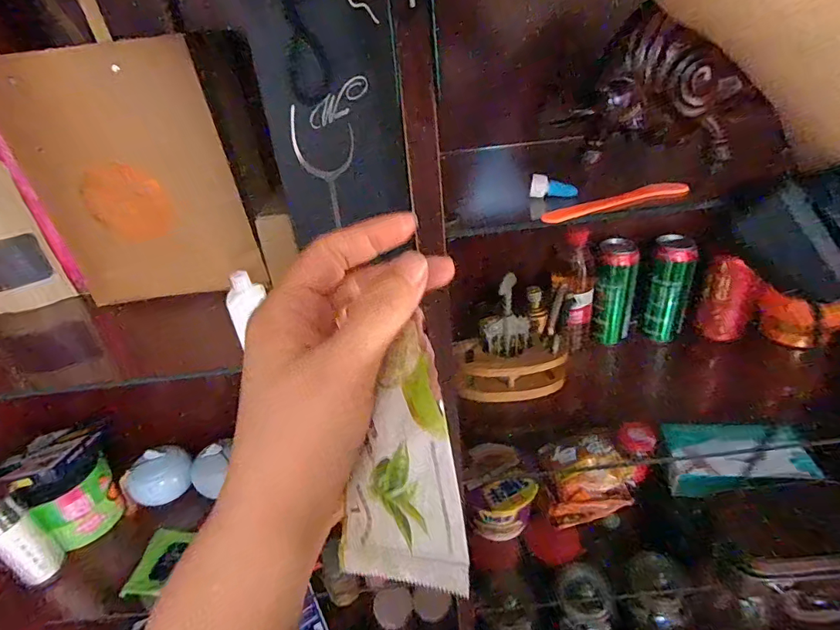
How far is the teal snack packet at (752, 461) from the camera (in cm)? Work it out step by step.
Opposite edges: (667, 472), (824, 473)
Real size ~ 26.9 cm
Size in the image = sqrt((824 - 667)**2 + (473 - 472)**2) = 157 px
Focal length ~ 450 px
Depth = focal length * real size / size in the image = 450 * 26.9 / 157 = 77.1 cm
